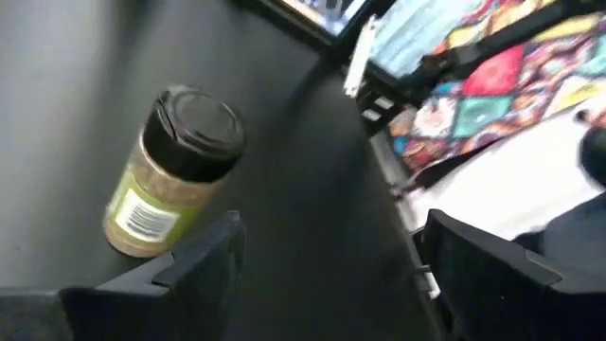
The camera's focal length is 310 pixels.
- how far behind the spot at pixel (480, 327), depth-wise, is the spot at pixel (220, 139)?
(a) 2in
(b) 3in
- (a) 2in
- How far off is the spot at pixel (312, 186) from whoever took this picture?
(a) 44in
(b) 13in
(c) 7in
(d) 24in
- (b) 13in
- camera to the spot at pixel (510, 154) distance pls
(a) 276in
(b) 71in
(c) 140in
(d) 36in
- (b) 71in
